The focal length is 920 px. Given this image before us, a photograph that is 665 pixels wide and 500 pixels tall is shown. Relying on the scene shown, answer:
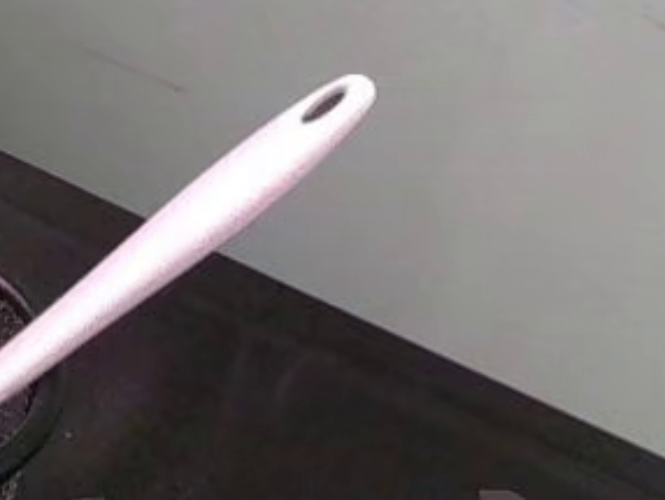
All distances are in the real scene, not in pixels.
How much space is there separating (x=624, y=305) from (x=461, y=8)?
27.0 cm

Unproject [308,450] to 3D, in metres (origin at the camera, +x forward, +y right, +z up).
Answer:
(0.360, -0.010, -0.077)

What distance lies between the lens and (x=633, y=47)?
2.201ft

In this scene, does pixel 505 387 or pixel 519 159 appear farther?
pixel 519 159

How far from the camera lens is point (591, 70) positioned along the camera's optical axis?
2.243ft

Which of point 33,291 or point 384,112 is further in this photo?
point 384,112

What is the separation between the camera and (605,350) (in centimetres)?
77.7

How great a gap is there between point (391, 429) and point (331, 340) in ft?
0.169

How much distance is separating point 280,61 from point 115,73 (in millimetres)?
146

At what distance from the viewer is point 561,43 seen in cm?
67.9

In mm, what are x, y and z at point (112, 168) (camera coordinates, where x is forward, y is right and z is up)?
(797, -195, 73)

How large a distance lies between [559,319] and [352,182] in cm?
20.1

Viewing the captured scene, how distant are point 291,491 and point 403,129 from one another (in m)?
0.437

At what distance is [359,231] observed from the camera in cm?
77.6

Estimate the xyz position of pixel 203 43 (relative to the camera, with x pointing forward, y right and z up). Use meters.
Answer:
(0.731, -0.105, 0.169)

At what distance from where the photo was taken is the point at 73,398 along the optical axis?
1.098 ft

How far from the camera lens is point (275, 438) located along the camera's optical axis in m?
0.358

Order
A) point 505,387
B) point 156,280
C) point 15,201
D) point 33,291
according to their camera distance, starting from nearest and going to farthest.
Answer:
point 156,280 < point 33,291 < point 15,201 < point 505,387

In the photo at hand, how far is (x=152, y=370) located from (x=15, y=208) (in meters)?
0.109

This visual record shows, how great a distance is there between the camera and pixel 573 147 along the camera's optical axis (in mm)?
711

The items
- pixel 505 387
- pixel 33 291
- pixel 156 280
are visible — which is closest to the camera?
pixel 156 280

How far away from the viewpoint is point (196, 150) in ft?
2.538

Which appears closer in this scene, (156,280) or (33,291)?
(156,280)
